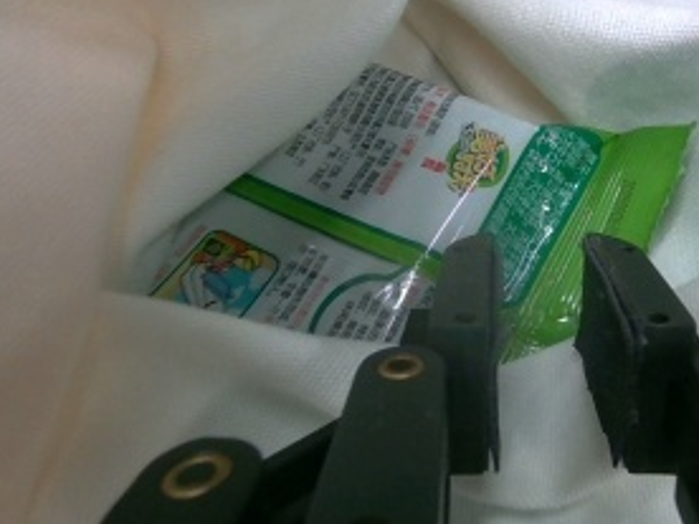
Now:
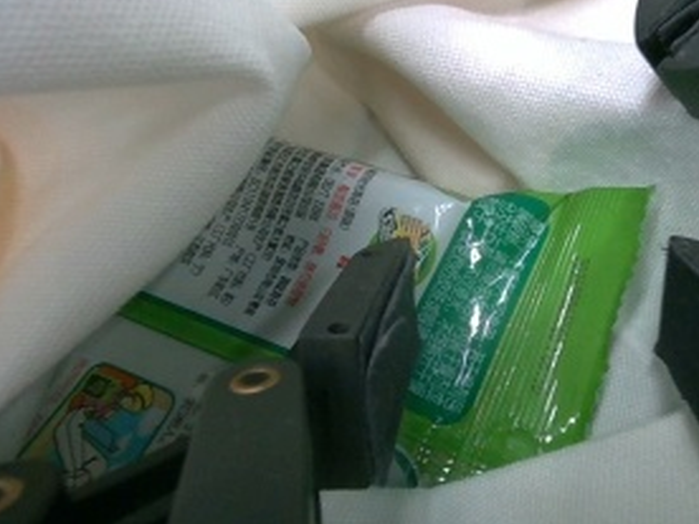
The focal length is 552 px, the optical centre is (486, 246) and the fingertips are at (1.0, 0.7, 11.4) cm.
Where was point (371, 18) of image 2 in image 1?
out of view
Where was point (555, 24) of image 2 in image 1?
out of view
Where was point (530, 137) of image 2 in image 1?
[568, 77]
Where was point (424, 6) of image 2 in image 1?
out of view
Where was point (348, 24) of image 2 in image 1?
out of view
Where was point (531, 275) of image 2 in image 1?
[583, 195]
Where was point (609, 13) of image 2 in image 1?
out of view
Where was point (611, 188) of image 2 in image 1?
[657, 127]
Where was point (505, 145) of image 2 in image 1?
[548, 83]
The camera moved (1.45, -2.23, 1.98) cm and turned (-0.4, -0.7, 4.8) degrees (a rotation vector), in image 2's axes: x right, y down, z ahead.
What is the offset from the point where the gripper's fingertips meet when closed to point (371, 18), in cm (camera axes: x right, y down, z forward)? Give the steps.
In image 1: out of view, so can't triangulate
Estimated depth ≈ 12.8 cm
Right of the camera = (x − centre x) × depth ÷ focal length = (371 − 486) × 12.8 ÷ 552 = -2.7 cm
Down from the camera = (y − centre y) × depth ÷ focal length = (18 − 246) × 12.8 ÷ 552 = -5.3 cm
Offset = (right, down, depth) − fingertips = (-2.7, -5.3, 12.8) − (1.0, 0.7, 11.4) = (-3.7, -6.0, 1.4) cm
Is that point where the fingertips would close? no
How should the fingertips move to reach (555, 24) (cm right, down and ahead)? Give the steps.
In image 1: out of view, so can't triangulate
Estimated depth ≈ 14.4 cm
Right of the camera = (x − centre x) × depth ÷ focal length = (555 − 486) × 14.4 ÷ 552 = 1.8 cm
Down from the camera = (y − centre y) × depth ÷ focal length = (24 − 246) × 14.4 ÷ 552 = -5.8 cm
Offset = (right, down, depth) − fingertips = (1.8, -5.8, 14.4) − (1.0, 0.7, 11.4) = (0.8, -6.5, 3.0) cm
Is that point where the fingertips would close? no
